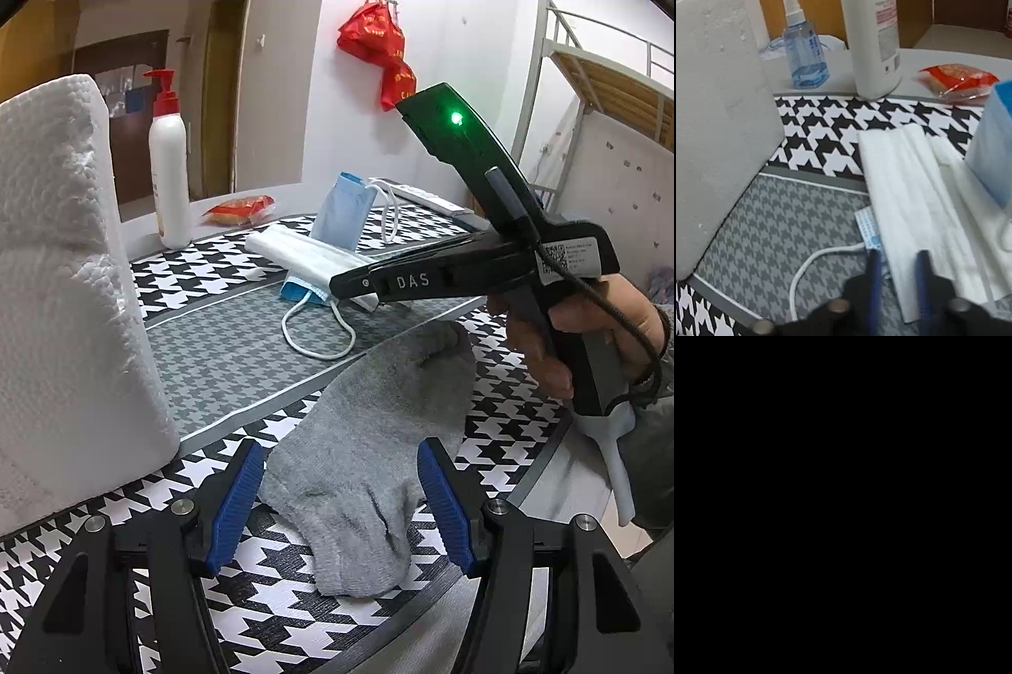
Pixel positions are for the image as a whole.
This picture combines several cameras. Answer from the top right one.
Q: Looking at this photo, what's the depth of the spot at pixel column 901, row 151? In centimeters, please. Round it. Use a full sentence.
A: Seen from the camera, the spot at pixel column 901, row 151 lies at a depth of 16 cm.
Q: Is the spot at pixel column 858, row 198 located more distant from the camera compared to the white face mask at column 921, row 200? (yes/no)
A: Yes
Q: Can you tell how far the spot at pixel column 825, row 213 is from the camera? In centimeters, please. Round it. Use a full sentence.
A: Seen from the camera, the spot at pixel column 825, row 213 lies at a depth of 17 cm.
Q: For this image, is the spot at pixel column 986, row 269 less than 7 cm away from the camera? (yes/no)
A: No
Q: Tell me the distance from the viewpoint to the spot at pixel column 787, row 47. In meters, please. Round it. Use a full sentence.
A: The depth of the spot at pixel column 787, row 47 is 0.29 m.
